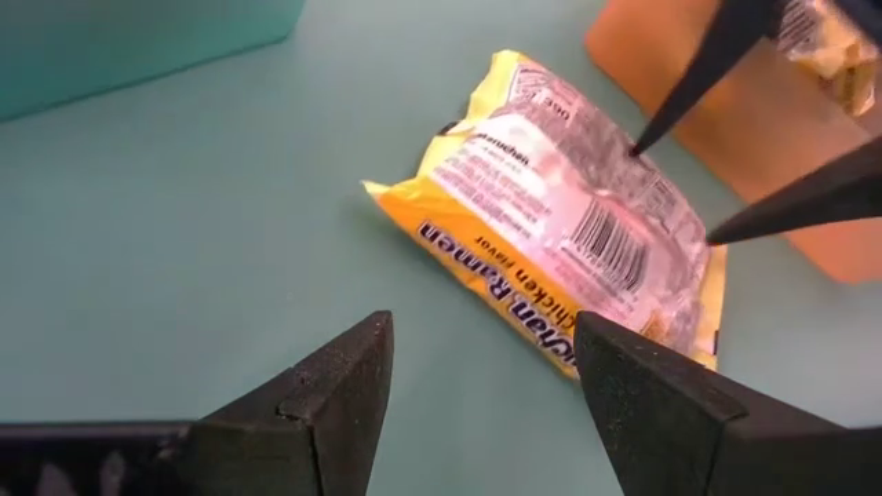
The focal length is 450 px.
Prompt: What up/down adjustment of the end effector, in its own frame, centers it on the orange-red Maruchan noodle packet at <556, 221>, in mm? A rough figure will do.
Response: up 13 mm

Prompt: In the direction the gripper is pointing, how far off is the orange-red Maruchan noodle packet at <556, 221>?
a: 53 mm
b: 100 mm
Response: a

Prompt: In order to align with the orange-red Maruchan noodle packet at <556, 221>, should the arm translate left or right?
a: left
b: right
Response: b

